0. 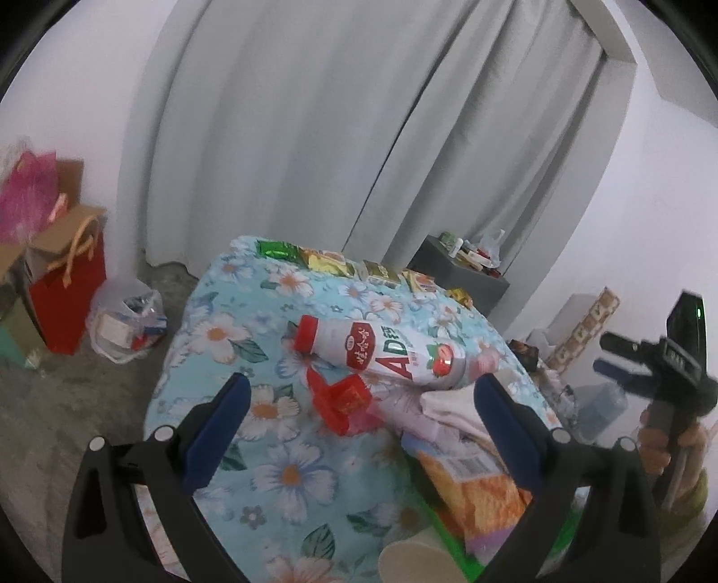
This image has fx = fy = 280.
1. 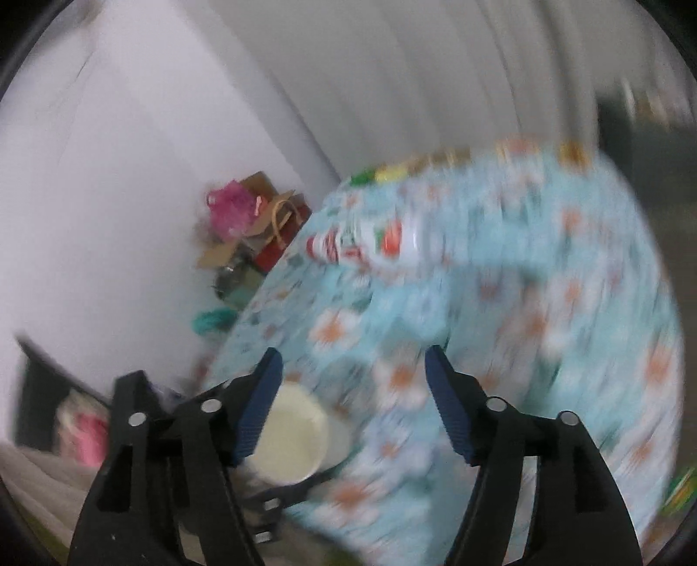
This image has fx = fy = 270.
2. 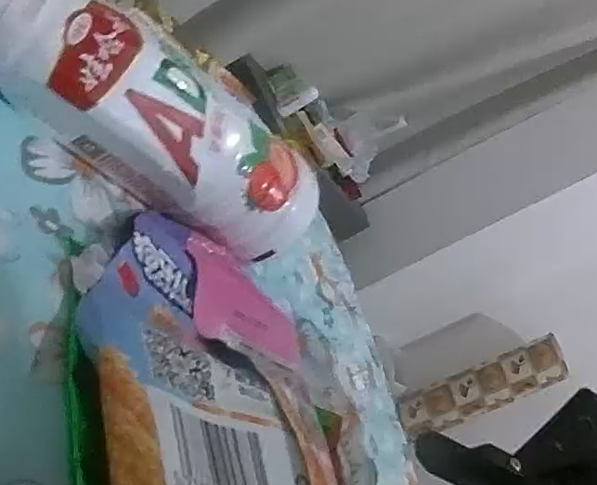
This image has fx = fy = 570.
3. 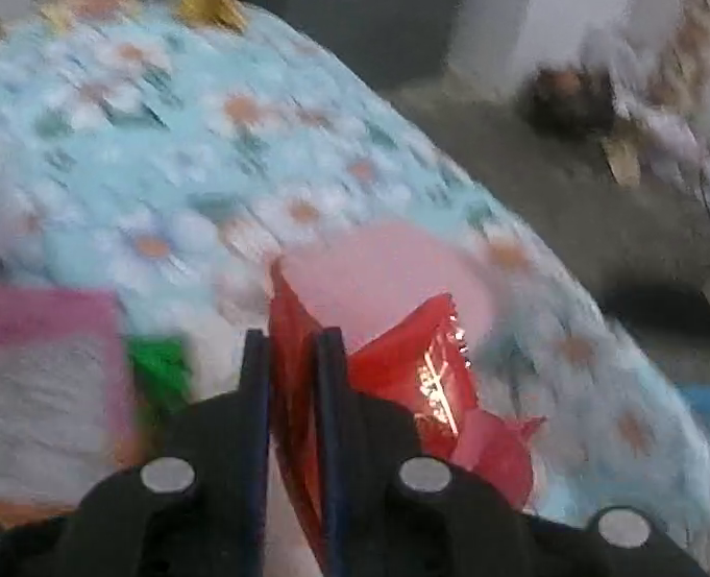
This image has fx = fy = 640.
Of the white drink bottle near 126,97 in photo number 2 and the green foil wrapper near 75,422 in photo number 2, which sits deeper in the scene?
The white drink bottle is deeper.
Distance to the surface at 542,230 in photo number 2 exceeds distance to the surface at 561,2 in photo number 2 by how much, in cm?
About 24.6 centimetres further away.
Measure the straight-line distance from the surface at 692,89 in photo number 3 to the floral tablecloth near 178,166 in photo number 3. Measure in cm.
I get 162.2 centimetres.
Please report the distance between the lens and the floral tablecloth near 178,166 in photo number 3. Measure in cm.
It's 35.9 centimetres away.
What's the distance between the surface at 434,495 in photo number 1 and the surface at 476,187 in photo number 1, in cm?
The distance is about 33.2 centimetres.
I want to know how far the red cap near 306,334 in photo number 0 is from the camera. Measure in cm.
Roughly 27.4 centimetres from the viewpoint.
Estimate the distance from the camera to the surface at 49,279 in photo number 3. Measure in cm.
Looks like 27.7 centimetres.
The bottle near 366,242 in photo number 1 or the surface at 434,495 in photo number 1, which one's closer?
The surface at 434,495 in photo number 1, I think.
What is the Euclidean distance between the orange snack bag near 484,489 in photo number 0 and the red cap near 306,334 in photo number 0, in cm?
Close to 21.3 centimetres.
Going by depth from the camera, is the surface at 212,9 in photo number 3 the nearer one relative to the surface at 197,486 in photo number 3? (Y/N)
N.
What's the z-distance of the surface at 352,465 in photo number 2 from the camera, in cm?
About 31.5 centimetres.
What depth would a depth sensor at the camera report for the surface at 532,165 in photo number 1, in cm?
Estimated at 27.5 centimetres.
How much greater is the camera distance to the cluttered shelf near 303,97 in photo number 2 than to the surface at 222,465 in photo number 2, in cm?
Around 116.7 centimetres deeper.
